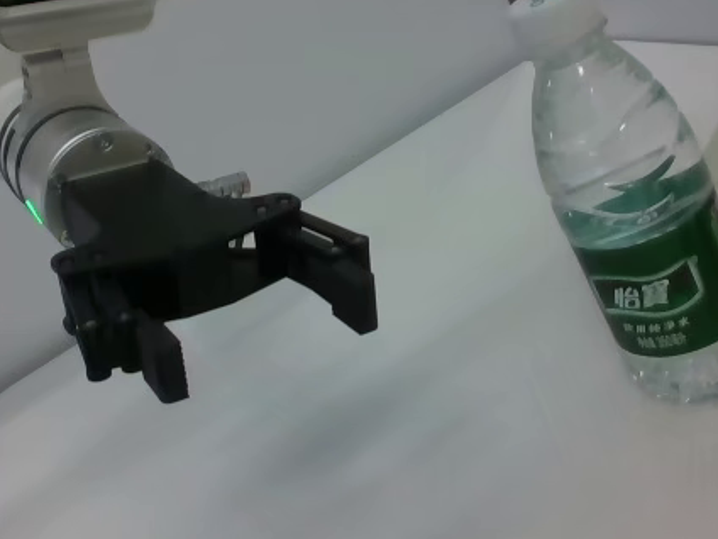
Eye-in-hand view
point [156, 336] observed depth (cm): 32.4
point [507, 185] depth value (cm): 72.6
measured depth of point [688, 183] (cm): 39.6
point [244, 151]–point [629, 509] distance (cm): 55.7
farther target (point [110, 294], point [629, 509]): point [629, 509]
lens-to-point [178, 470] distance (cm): 59.6
